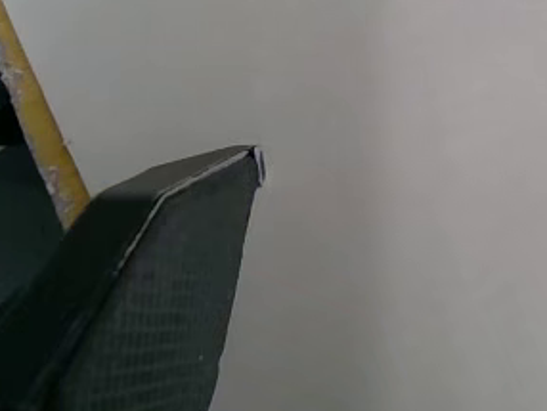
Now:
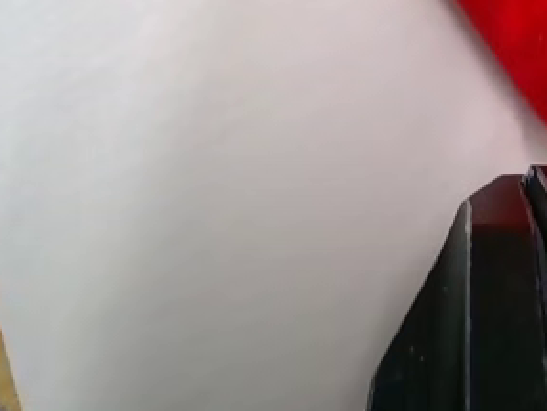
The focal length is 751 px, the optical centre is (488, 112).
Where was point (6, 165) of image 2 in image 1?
out of view
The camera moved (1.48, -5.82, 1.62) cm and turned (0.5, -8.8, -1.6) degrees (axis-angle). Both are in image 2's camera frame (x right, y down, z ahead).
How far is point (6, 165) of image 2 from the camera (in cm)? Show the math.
In image 1: out of view, so can't triangulate
Estimated depth ≈ 10.9 cm
